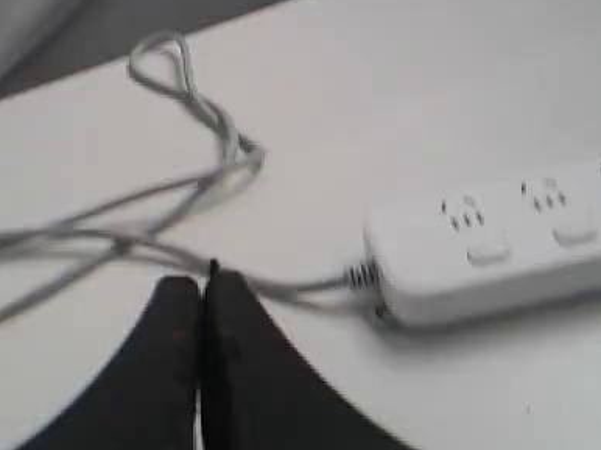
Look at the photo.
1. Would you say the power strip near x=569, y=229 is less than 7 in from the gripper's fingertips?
No.
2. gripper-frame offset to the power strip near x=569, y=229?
6.7 in to the right, 3.3 in down and 8.6 in forward.
